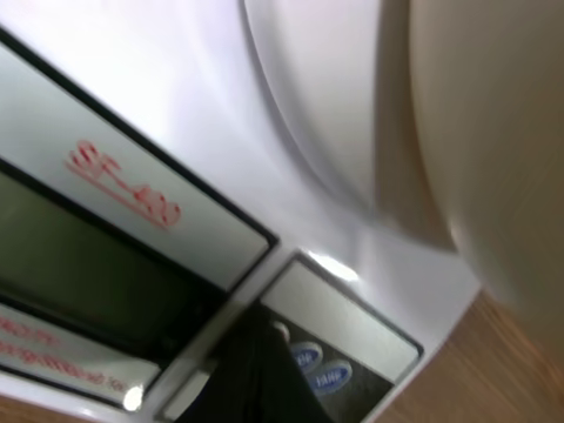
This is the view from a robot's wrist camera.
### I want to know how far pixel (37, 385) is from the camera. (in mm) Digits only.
78

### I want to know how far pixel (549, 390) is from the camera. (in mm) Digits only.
237

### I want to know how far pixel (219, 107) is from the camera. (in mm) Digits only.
72

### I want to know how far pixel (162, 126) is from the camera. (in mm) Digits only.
69

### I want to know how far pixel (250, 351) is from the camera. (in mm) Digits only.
79

